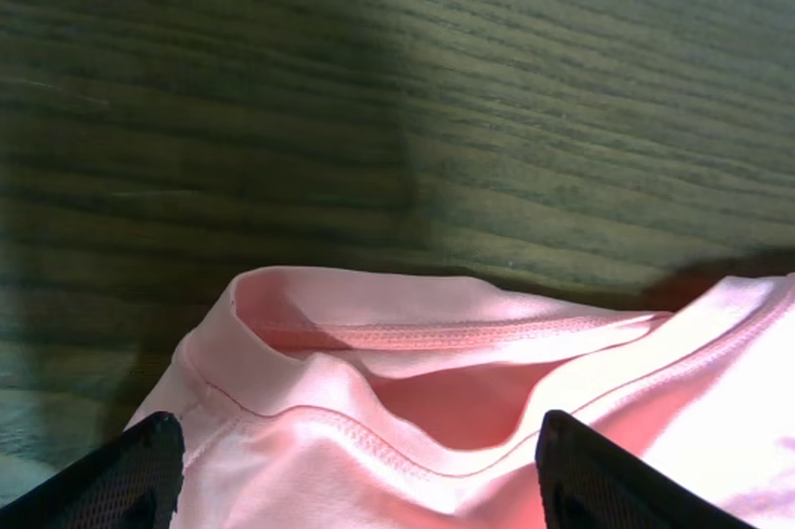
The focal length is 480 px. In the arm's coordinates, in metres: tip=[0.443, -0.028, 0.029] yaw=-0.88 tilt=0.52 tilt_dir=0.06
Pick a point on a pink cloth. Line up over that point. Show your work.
Pink cloth: pixel (359, 388)
Spot straight below the gripper: (315, 396)
Gap right in the image ≈ 0.011 m
Gap up in the image ≈ 0.001 m
Image right, in the arm's axes = (cos(yaw), sin(yaw)) = (cos(-0.88), sin(-0.88)) = (0.637, -0.771)
Image up, in the arm's axes = (-sin(yaw), cos(yaw)) = (0.771, 0.637)
Move = gap right * image right + gap up * image up = 0.011 * (0.637, -0.771) + 0.001 * (0.771, 0.637) = (0.008, -0.008) m
Target = tip + move = (0.443, -0.028) + (0.008, -0.008) = (0.451, -0.036) m
Length of the move = sqrt(0.008^2 + (-0.008)^2) = 0.011 m
Lined up before the move (within 0.02 m)? 0.011 < 0.02, so yes
